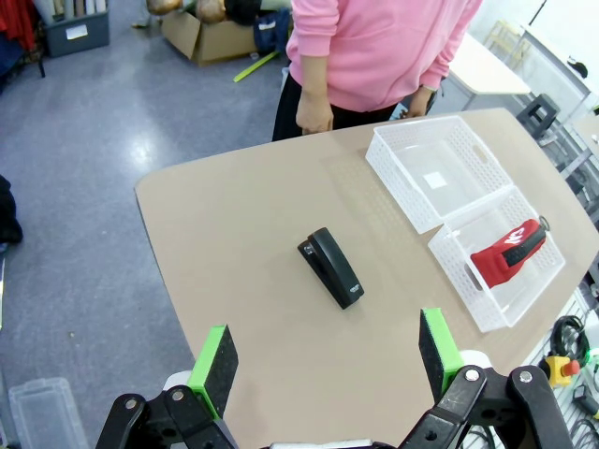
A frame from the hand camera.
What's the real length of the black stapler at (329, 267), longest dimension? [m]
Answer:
0.114 metres.
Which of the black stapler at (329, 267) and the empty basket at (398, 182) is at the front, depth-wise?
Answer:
The black stapler.
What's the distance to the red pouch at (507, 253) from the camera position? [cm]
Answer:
50.8 centimetres.
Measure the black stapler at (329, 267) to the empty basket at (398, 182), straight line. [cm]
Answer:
23.3 centimetres.
